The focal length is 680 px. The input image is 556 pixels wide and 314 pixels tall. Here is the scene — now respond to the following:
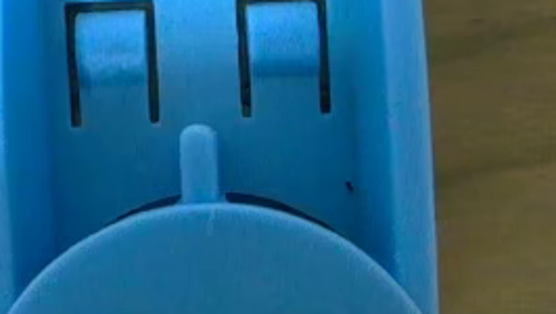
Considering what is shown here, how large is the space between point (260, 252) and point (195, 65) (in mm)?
27

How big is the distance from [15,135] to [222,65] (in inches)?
1.04

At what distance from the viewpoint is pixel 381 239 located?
0.258ft

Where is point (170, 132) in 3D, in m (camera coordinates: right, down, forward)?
(-0.014, -0.003, 0.085)

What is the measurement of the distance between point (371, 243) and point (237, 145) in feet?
0.066

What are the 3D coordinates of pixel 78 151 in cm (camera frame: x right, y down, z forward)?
(-2.5, -0.1, 8.4)

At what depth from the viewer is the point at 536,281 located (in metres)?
0.103

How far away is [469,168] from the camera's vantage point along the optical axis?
10.2cm

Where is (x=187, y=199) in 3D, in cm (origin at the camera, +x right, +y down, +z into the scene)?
(-1.0, 0.5, 7.4)

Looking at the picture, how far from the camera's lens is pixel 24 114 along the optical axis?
0.078 m

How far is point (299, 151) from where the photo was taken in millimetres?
85

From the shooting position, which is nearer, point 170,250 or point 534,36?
point 170,250

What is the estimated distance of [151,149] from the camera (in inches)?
3.32

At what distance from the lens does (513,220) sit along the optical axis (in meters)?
0.103

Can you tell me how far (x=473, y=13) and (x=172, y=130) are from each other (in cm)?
4.9

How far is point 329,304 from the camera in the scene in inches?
2.78

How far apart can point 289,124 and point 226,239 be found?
0.021 meters

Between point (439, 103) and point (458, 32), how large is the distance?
11 millimetres

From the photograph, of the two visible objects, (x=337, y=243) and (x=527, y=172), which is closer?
(x=337, y=243)

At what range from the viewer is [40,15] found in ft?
0.275
